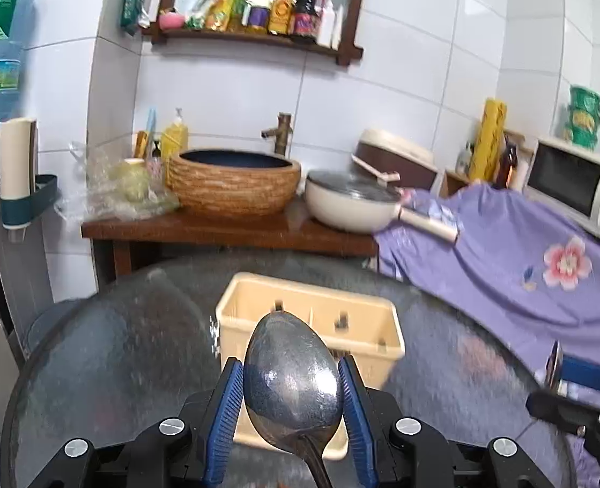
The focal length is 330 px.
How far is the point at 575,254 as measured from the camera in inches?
27.07

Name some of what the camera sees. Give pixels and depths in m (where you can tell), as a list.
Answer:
- microwave (583, 187)
- cream utensil holder (309, 316)
- steel spoon (293, 380): 0.104 m

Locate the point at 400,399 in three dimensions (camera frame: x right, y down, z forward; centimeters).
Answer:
(13.0, 19.5, 37.4)

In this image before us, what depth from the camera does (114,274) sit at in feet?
3.023

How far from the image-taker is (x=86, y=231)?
70.7cm

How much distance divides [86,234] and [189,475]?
2.738ft

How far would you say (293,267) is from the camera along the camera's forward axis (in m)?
0.675

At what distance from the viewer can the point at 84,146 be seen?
0.678 meters

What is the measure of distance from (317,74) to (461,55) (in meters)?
0.663

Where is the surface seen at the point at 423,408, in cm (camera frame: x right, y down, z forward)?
(16.0, 20.6, 36.2)

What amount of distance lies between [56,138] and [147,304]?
568 millimetres

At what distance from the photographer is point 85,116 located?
650 millimetres

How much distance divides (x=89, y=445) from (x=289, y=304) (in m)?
0.239

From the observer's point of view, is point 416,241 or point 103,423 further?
point 416,241

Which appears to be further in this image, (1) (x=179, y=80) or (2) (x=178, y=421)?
(1) (x=179, y=80)

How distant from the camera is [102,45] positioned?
24.34 inches

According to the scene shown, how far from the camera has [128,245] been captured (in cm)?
76.8

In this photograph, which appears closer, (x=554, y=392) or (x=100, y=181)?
(x=554, y=392)
